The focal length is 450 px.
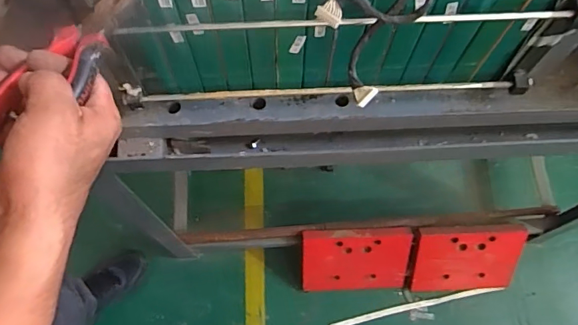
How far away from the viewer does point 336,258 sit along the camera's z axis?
114.7 centimetres

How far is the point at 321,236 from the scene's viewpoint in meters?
1.12

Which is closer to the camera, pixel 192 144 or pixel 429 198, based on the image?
pixel 192 144

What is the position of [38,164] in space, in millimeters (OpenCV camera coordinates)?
(-152, 1, 276)

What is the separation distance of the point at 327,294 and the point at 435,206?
1.315 ft

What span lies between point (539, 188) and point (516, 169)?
7.9 cm

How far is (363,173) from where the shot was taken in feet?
4.54

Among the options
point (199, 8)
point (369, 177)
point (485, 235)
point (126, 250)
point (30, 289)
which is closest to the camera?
point (30, 289)

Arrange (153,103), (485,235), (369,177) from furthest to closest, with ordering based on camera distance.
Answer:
1. (369,177)
2. (485,235)
3. (153,103)

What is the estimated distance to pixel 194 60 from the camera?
566 millimetres

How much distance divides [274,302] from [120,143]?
0.76 m

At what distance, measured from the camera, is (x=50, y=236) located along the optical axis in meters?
0.28

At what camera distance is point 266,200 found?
1354mm

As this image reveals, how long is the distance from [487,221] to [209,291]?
750 mm

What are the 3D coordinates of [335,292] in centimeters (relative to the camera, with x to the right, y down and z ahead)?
(12.6, 34.7, 121.7)

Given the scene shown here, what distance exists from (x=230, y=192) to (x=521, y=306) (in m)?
0.86

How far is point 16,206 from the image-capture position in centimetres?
27.4

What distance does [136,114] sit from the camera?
1.910ft

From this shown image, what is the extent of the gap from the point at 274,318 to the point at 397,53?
2.856 ft

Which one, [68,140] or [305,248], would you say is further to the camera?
[305,248]

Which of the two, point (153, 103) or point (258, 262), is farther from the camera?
point (258, 262)

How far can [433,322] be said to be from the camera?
3.866 ft

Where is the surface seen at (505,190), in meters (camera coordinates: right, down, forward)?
(0.623, 0.080, 1.311)
